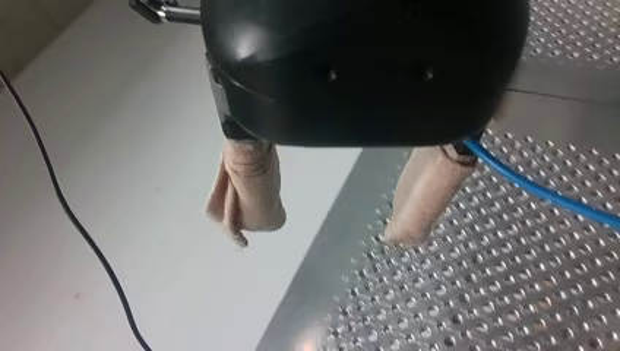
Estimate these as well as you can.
Operator: How far does the camera sit from pixel (72,300) (cm)? Answer in a sentence.
Robot: Measured from the camera, pixel (72,300) is 131 cm away.
Operator: Say which is nearer to the lens: pixel (535,285) or pixel (31,247). Answer in a sentence.
Robot: Looking at pixel (535,285) and pixel (31,247), the camera sits closer to pixel (535,285).
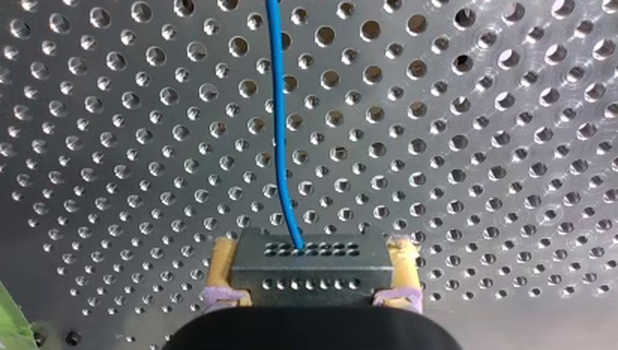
Operator: How far does the camera sit from pixel (135,235) (cm)? Answer in a sentence.
Robot: Measured from the camera, pixel (135,235) is 27 cm away.
Operator: Say which is nearer to the lens: pixel (167,179) or pixel (467,44). Answer in a sentence.
Robot: Looking at pixel (167,179) and pixel (467,44), the camera sits closer to pixel (467,44).
